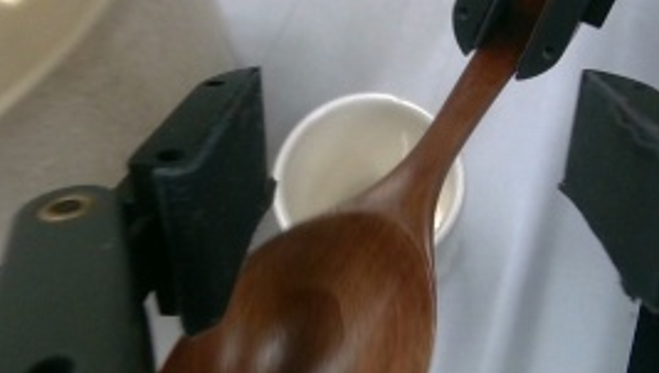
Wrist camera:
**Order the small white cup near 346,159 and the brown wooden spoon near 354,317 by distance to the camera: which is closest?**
brown wooden spoon

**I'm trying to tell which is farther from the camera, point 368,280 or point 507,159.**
point 507,159

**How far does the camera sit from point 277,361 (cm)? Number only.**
9

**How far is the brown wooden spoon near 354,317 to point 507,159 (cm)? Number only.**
17

